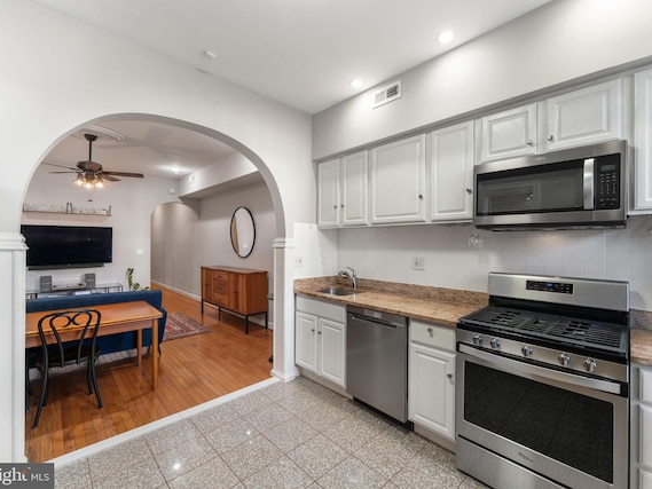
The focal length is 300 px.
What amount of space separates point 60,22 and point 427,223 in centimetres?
276

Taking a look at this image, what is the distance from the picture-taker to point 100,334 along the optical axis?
2715mm

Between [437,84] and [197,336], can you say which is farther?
[197,336]

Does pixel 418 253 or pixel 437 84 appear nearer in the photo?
pixel 437 84

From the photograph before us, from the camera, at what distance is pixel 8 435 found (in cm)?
176

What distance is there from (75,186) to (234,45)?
5597 mm

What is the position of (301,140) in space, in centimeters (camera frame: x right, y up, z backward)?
(-24, 111, -325)

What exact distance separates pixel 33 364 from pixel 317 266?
2556mm

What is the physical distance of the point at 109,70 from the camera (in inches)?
83.3

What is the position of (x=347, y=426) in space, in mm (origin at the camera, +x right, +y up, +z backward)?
(175, -1381, -2282)

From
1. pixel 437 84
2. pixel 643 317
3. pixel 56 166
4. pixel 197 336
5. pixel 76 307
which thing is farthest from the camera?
pixel 56 166

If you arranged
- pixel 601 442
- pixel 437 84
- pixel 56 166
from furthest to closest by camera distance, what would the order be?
pixel 56 166 → pixel 437 84 → pixel 601 442

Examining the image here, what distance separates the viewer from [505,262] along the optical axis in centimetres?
218

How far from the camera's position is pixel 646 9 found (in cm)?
140

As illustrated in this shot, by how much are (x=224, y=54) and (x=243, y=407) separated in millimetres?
2828

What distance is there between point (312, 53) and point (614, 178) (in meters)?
2.09

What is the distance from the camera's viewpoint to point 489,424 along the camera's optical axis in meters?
1.67

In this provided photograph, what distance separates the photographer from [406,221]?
248cm

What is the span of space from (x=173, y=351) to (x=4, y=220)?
268cm

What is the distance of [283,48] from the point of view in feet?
7.36

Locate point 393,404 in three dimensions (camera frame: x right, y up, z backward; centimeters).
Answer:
(51, -119, -222)

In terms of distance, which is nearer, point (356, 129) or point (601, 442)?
point (601, 442)

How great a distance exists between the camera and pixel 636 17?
1.43 m
